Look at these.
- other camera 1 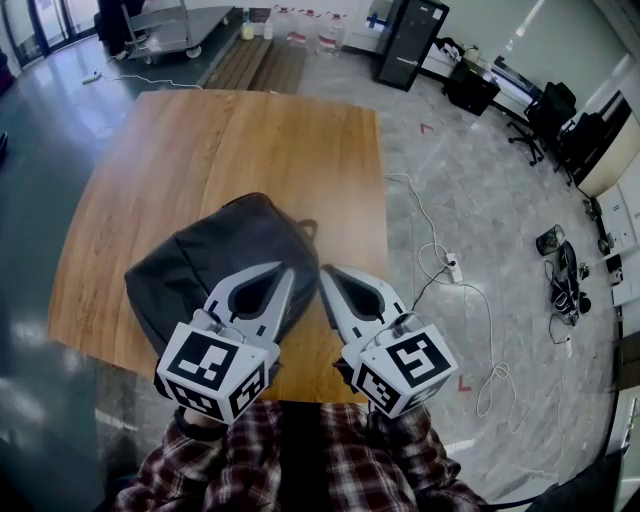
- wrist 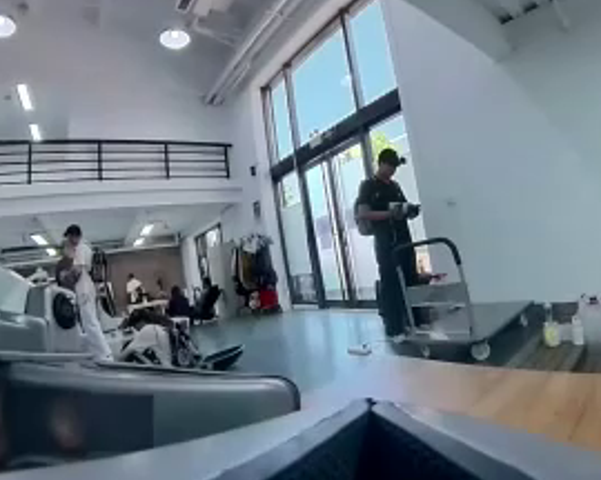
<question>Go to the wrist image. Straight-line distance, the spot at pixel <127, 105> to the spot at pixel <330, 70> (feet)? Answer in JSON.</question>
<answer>{"estimate_ft": 12.8}</answer>
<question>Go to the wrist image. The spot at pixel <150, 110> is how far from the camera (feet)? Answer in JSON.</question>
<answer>{"estimate_ft": 20.7}</answer>
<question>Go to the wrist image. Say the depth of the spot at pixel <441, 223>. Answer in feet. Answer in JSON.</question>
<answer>{"estimate_ft": 10.6}</answer>
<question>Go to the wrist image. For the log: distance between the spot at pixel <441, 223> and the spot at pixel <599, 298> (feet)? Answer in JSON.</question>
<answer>{"estimate_ft": 5.5}</answer>
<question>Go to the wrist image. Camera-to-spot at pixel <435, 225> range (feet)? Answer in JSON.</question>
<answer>{"estimate_ft": 10.8}</answer>
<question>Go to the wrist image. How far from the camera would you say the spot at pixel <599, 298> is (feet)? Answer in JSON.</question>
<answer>{"estimate_ft": 6.2}</answer>
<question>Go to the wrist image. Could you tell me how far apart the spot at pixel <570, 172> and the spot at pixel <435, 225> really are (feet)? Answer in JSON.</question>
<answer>{"estimate_ft": 4.8}</answer>
